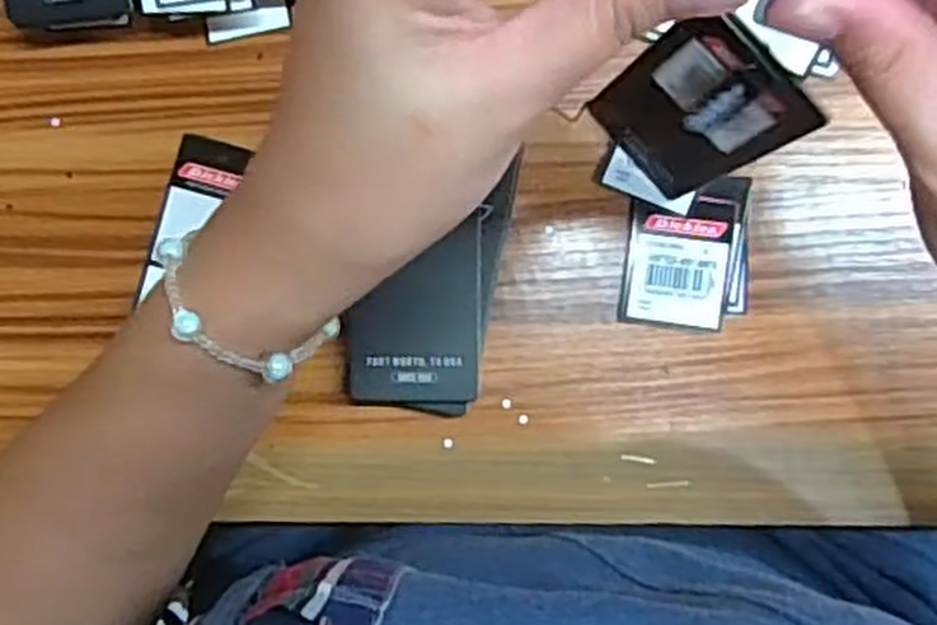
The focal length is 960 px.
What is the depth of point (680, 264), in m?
0.366
